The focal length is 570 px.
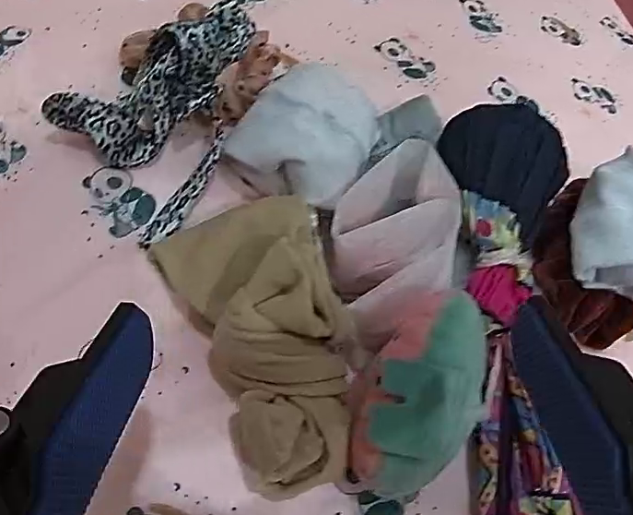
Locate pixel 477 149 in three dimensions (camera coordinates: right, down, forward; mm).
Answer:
(70, -46, 237)

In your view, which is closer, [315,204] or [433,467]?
[433,467]

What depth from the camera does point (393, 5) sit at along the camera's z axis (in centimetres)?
33.5

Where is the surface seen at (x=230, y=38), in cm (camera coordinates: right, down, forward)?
(-3.9, -9.7, 23.8)

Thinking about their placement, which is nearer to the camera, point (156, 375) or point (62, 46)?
point (156, 375)

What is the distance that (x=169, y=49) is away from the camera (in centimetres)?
21.6

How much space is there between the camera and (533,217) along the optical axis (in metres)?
0.236

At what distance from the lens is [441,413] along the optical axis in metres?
0.164

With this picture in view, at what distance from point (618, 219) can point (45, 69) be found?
0.279 m

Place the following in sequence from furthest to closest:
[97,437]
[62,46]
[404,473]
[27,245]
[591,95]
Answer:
[591,95]
[62,46]
[27,245]
[404,473]
[97,437]

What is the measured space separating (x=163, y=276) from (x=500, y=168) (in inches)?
5.81

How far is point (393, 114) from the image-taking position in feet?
0.886

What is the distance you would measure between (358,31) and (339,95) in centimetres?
11.1

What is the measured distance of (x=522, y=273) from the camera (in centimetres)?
22.6

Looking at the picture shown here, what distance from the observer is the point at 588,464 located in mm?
80

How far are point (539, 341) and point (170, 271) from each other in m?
0.144

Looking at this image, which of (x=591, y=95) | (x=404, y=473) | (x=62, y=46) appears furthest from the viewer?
(x=591, y=95)

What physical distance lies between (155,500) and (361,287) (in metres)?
0.107

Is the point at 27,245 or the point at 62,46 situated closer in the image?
the point at 27,245

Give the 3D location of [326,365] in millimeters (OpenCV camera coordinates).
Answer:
(3, 34, 174)

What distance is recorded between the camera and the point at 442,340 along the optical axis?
16.9 cm

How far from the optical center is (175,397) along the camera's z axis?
0.659ft

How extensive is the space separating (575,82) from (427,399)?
27.5cm
